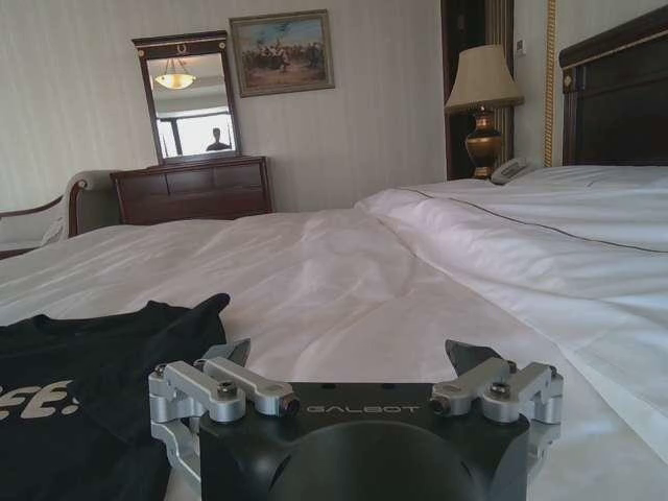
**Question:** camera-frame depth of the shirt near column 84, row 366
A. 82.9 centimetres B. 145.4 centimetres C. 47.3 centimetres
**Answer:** C.

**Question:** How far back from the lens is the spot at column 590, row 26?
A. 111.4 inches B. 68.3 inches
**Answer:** B.

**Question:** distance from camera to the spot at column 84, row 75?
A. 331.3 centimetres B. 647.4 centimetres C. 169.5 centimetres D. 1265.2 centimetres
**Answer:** A.

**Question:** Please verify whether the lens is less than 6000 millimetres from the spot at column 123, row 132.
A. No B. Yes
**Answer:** B.

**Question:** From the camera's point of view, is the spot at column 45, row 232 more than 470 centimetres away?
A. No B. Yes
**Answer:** A.

